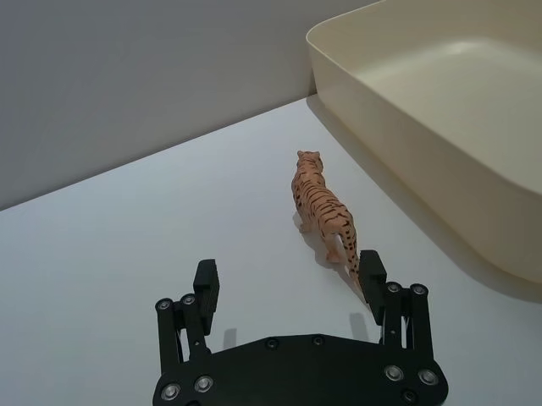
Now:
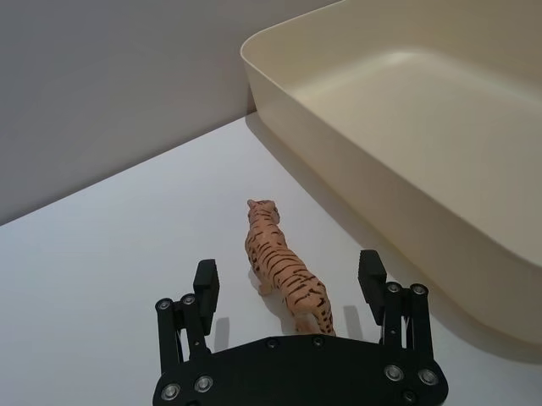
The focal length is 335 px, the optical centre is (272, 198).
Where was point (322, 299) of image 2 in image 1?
[347, 222]
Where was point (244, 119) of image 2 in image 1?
[304, 100]
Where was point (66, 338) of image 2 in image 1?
[147, 249]
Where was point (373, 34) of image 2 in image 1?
[435, 24]
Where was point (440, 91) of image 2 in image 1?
[500, 78]
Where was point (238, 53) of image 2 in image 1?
[303, 38]
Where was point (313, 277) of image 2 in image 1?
[343, 206]
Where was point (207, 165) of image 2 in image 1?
[269, 134]
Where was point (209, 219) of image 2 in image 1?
[266, 174]
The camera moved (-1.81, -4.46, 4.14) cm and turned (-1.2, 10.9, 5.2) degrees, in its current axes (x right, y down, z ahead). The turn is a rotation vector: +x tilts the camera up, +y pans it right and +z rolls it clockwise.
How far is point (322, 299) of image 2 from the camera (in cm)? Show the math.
Match in image 1: (347, 222)
Lens distortion: small
Corrected for the turn = (347, 222) rotated by (1.2, -10.9, -5.2) degrees = (284, 211)
Parallax in y = 211 - 299 = -88 px
Pixels from centre = 211 - 198 = 13 px
Depth = (focal length × move down - pixels from centre × move ahead) / parallax = (335 × (-4.46) - 13 × 4.14) / (-88) = (-1494.1 - 53.82) / (-88) = -1547.92 / (-88) = 17.6 cm
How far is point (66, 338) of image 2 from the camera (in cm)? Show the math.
Match in image 1: (147, 249)
Lens distortion: small
Corrected for the turn = (147, 249) rotated by (1.2, -10.9, -5.2) degrees = (74, 262)
Parallax in y = 262 - 338 = -76 px
Pixels from centre = 262 - 198 = 64 px
Depth = (focal length × move down - pixels from centre × move ahead) / parallax = (335 × (-4.46) - 64 × 4.14) / (-76) = (-1494.1 - 264.96) / (-76) = -1759.06 / (-76) = 23.1 cm
